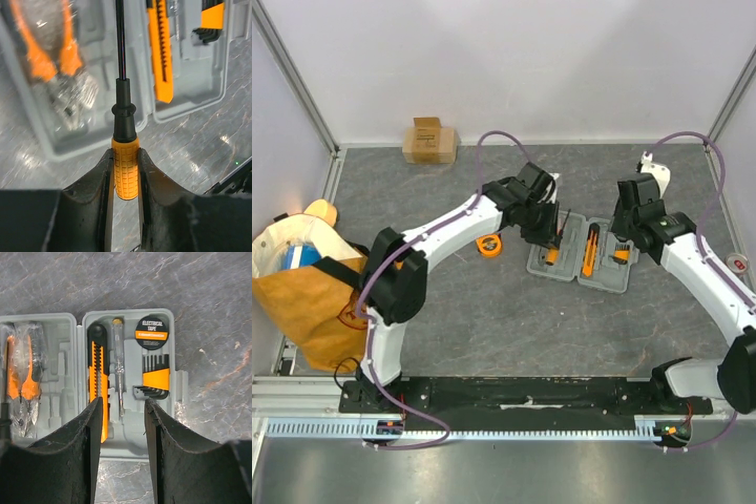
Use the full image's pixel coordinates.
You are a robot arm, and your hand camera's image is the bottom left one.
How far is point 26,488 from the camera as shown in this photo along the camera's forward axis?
0.135ft

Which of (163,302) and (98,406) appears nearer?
(98,406)

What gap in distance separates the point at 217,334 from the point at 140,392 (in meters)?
0.133

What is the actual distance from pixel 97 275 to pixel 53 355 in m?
0.132

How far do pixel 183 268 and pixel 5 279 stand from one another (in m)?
0.263

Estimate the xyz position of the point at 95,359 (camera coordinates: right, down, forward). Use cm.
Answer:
(-4.1, -2.5, 29.1)

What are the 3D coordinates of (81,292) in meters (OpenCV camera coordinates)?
(-0.065, -0.124, 0.311)

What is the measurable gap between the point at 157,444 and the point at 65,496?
42 millimetres

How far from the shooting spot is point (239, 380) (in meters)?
0.294

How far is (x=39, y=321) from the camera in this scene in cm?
29.7

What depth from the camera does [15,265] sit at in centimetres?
31.9

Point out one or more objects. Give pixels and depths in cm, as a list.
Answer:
- case (64,363): 29.9 cm
- tester screwdriver (117,352): 29.3 cm
- utility knife (94,363): 29.2 cm

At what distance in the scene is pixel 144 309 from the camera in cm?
28.0

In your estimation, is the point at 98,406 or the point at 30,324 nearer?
the point at 98,406

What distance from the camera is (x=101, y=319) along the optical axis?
293mm

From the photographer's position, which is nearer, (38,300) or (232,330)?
(232,330)

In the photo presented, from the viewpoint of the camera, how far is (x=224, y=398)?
0.297m

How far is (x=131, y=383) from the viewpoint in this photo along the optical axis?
0.957 feet
